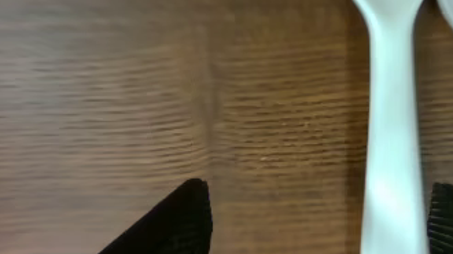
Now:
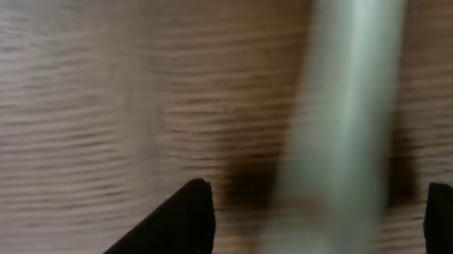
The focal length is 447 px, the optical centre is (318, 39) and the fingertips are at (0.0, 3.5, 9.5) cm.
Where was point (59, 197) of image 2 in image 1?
[140, 168]
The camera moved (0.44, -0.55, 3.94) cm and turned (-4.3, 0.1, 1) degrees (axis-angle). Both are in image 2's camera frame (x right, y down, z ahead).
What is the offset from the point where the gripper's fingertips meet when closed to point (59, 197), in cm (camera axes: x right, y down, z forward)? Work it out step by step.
Same point in image 1: (140, 168)
Lens distortion: small
Corrected for the turn = (140, 168) rotated by (4.3, -0.1, -1) degrees = (144, 135)
Shift in x = 144 − 59 = 85 px
Pixels from centre = 144 − 318 = -174 px
Depth = (focal length × move right − pixels from centre × move ahead) ÷ shift = (447 × 0.44 − (-174) × 3.94) ÷ 85 = (196.68 − (-685.56)) ÷ 85 = 882.24 ÷ 85 = 10.4 cm
Right of the camera = (x − centre x) × depth ÷ focal length = (59 − 318) × 10.4 ÷ 447 = -6.0 cm
Down from the camera = (y − centre y) × depth ÷ focal length = (197 − 39) × 10.4 ÷ 447 = 3.7 cm
From the fingertips = (right, down, depth) − fingertips = (-6.0, 3.7, 10.4) − (0.0, 3.5, 9.5) = (-6.0, 0.2, 0.9) cm
Would the fingertips close on that exact spot? no
